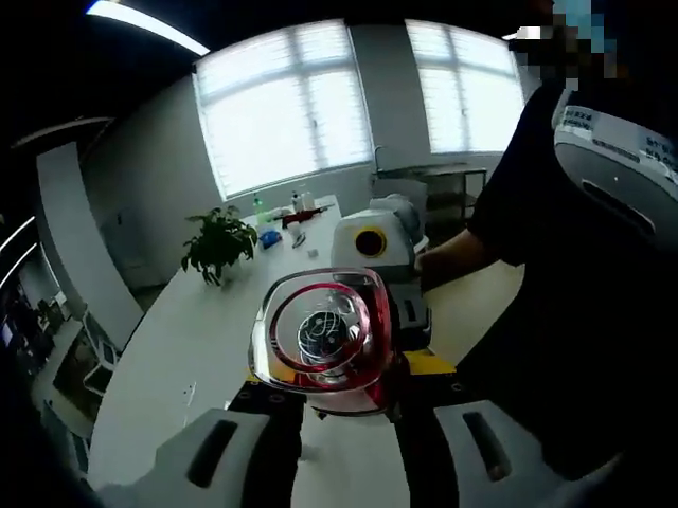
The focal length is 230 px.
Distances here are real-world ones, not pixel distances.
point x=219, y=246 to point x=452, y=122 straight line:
2668 millimetres.
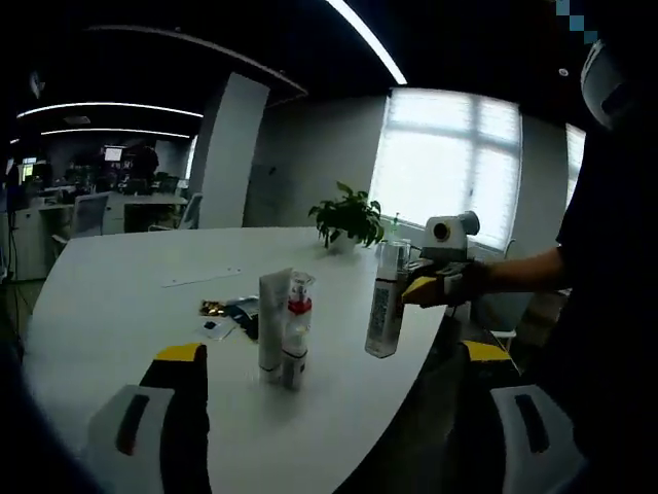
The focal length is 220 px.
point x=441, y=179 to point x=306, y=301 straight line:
2385 millimetres.
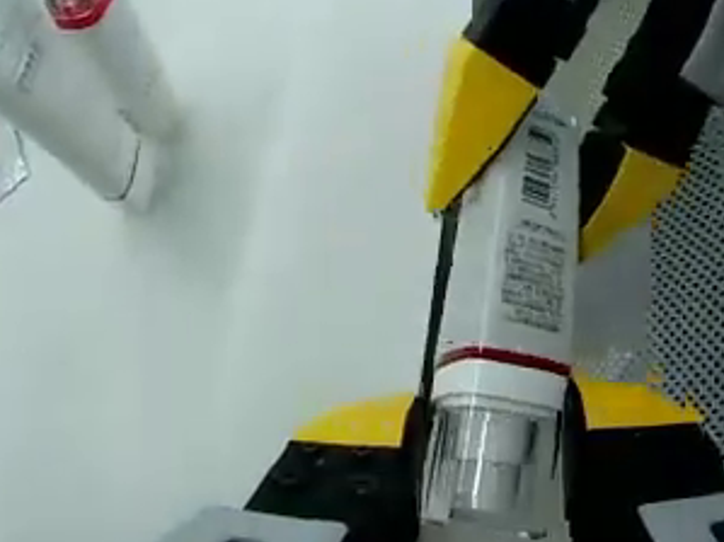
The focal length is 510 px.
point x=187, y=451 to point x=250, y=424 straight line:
43 millimetres.
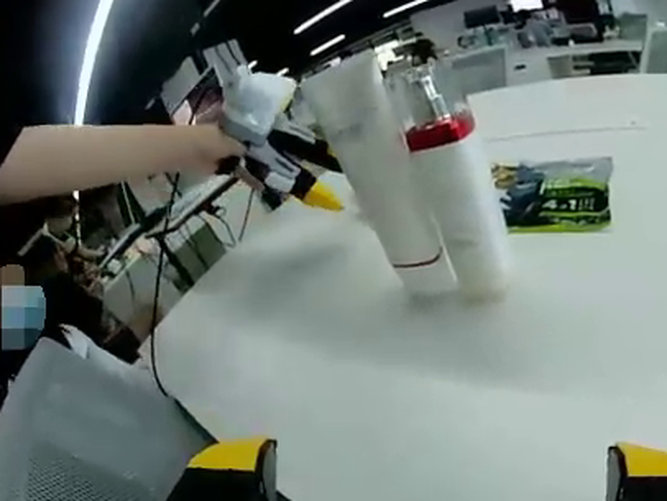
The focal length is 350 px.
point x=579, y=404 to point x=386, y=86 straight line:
213 millimetres.
